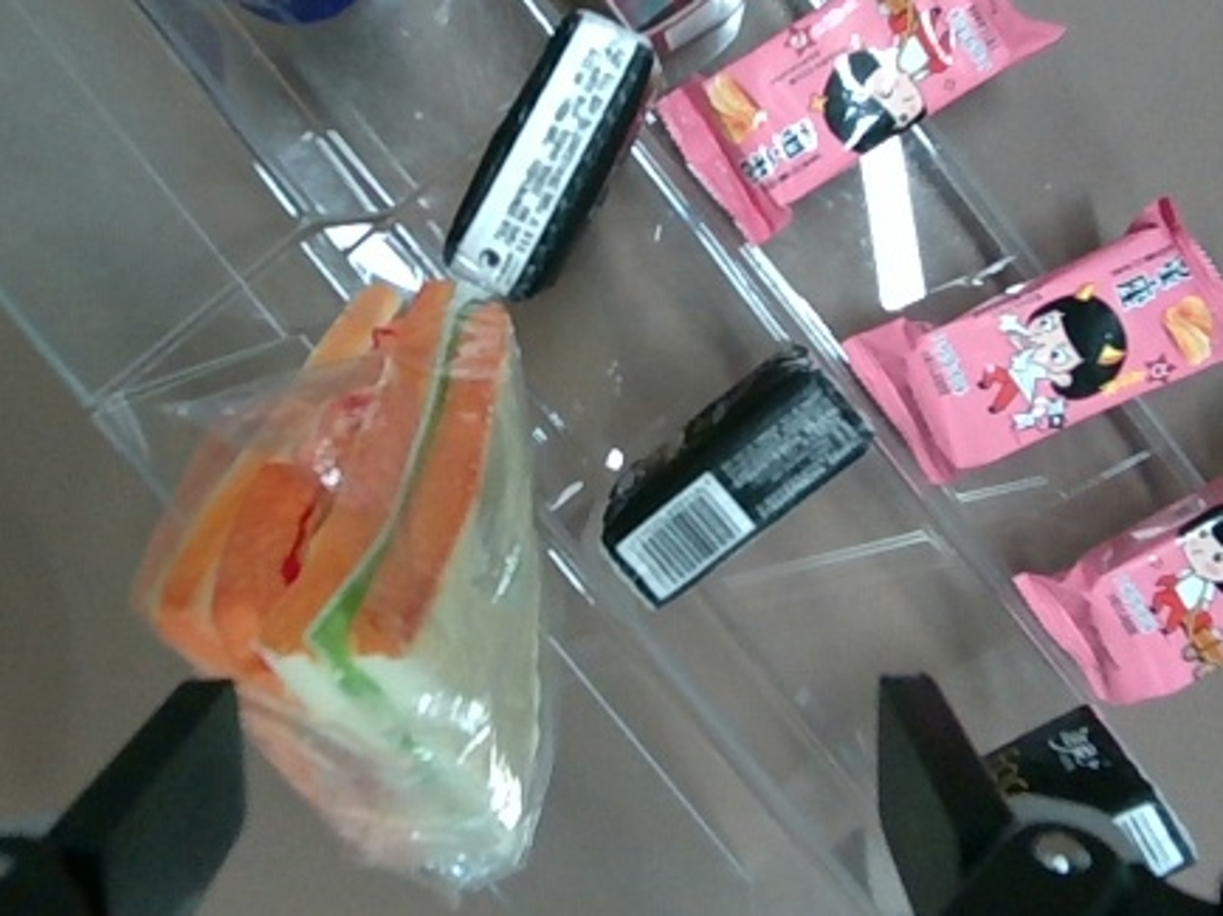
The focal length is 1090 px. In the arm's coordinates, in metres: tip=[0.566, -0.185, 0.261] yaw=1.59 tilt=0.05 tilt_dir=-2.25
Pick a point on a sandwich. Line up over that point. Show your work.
Sandwich: pixel (364, 567)
Going straight down, the gripper lands at: (643, 385)
Gap right in the image ≈ -0.037 m
Gap up in the image ≈ 0.009 m, ignoring height (the point only appears below the landing spot because of the viewpoint)
Image right, in the arm's axes = (cos(yaw), sin(yaw)) = (cos(1.59), sin(1.59)) = (-0.019, 1.000)
Image up, in the arm's axes = (-sin(yaw), cos(yaw)) = (-1.000, -0.019)
Move = gap right * image right + gap up * image up = -0.037 * (-0.019, 1.000) + 0.009 * (-1.000, -0.019) = (-0.008, -0.037) m
Target = tip + move = (0.566, -0.185) + (-0.008, -0.037) = (0.558, -0.222) m
Length of the move = sqrt((-0.008)^2 + (-0.037)^2) = 0.038 m
Lined up already (within 0.02 m)? 0.038 >= 0.02, so no
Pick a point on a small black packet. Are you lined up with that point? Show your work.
Small black packet: pixel (736, 474)
Going straight down, the gripper lands at: (643, 385)
Gap right in the image ≈ 0.030 m
Gap up in the image ≈ -0.002 m
Image right, in the arm's axes = (cos(yaw), sin(yaw)) = (cos(1.59), sin(1.59)) = (-0.019, 1.000)
Image up, in the arm's axes = (-sin(yaw), cos(yaw)) = (-1.000, -0.019)
Move = gap right * image right + gap up * image up = 0.030 * (-0.019, 1.000) + (-0.002) * (-1.000, -0.019) = (0.001, 0.030) m
Target = tip + move = (0.566, -0.185) + (0.001, 0.030) = (0.567, -0.155) m
Length of the move = sqrt(0.001^2 + 0.030^2) = 0.030 m
Lined up (within 0.02 m)? 0.030 >= 0.02, so no
